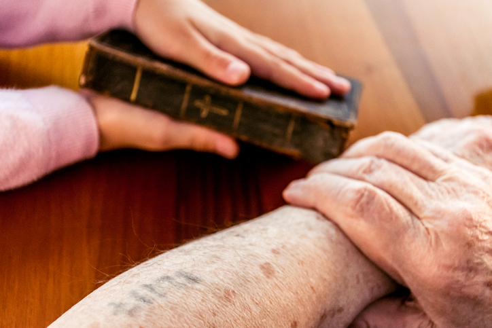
From end to end, how long is the gold embossed line on spine seen at [136, 84]?
22 mm.
From end to end, how long is the gold cross on spine seen at [209, 107]?
(A) 11 mm
(B) 5 mm
(C) 2 mm
(D) 23 mm
D
From end to end, how long is the worn dark book cover seen at [221, 101]?
(A) 79 mm
(B) 164 mm
(C) 38 mm
(D) 341 mm
B
Set the gripper width for the gold cross on spine seen at [209, 107]: how wide is it?
12 mm.
